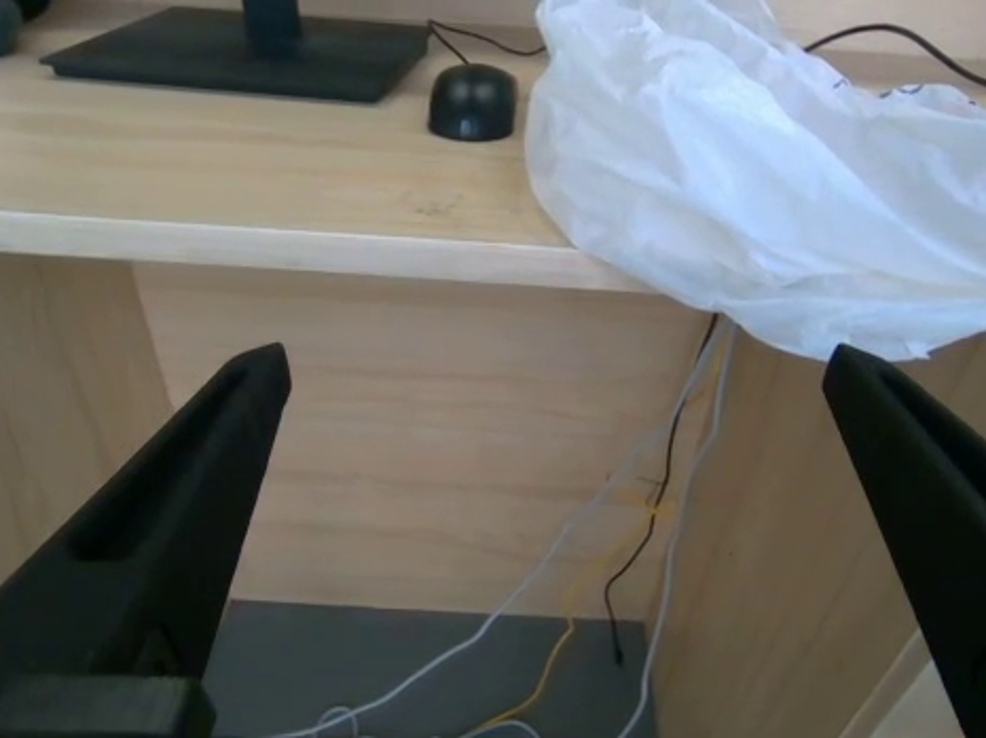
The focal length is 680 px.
(1) width check, the black mouse vs 30 mm: is it wider
Solution: Yes.
(2) Which has the larger distance to the camera, the black mouse or the bag?
Solution: black mouse
